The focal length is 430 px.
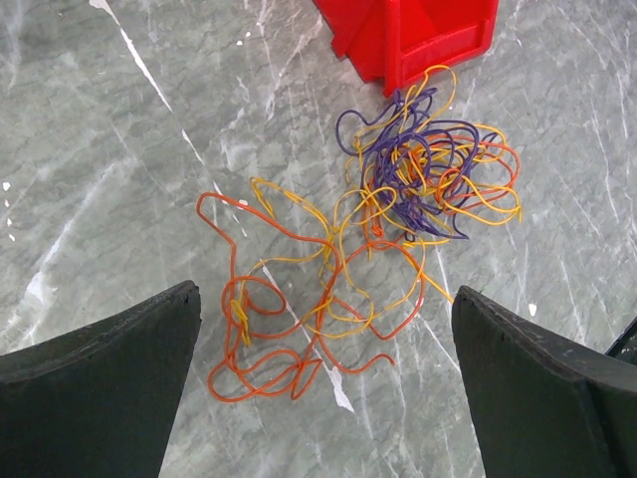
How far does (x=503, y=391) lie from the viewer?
99mm

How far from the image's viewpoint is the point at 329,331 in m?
0.282

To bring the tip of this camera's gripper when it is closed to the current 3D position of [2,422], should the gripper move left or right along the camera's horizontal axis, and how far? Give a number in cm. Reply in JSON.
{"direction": "left", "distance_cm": 4.9}

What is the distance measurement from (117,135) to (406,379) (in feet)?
0.800

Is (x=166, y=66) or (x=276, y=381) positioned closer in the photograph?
(x=276, y=381)

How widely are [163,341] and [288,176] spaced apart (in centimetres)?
19.3

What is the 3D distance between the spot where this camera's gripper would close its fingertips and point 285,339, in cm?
13.2

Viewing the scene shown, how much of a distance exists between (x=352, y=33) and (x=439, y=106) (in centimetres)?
9.9

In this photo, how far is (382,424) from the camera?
0.911 ft

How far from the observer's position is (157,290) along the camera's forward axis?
25.5 centimetres

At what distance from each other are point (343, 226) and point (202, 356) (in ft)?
0.411

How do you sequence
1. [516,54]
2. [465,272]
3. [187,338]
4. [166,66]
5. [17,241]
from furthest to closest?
[516,54] → [465,272] → [166,66] → [17,241] → [187,338]

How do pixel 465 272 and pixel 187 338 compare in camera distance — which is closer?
pixel 187 338

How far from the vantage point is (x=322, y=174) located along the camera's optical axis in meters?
0.308

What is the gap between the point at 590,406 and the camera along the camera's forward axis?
0.209ft

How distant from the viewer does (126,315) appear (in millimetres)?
112

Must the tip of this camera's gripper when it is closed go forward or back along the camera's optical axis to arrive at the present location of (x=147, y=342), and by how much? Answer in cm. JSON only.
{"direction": "back", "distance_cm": 3.8}

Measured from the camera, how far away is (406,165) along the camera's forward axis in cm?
29.8

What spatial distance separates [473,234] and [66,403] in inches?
12.28

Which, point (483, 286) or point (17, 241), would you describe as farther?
point (483, 286)

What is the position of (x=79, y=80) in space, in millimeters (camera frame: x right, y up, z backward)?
(-146, 97, -270)

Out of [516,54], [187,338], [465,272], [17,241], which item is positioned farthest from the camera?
[516,54]

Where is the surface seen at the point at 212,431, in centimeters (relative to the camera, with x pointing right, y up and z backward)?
(-6.0, -10.9, -24.6)

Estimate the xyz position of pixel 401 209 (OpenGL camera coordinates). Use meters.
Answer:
(0.060, 0.021, -0.305)

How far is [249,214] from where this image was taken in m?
0.284

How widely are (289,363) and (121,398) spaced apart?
177 mm

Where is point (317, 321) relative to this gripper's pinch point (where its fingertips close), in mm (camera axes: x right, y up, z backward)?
(-3, -35, -131)
